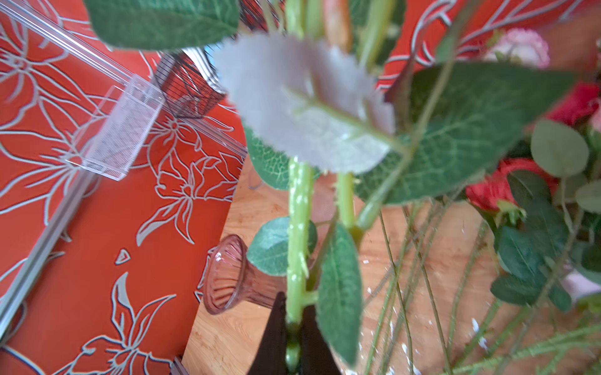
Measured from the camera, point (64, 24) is 22.0 inches away.
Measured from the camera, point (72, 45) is 23.3 inches away.
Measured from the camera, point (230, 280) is 12.5 inches away.
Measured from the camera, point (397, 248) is 13.7 inches away.
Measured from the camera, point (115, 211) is 24.9 inches away.
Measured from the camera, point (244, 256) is 10.8 inches away.
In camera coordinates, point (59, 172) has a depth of 22.1 inches.
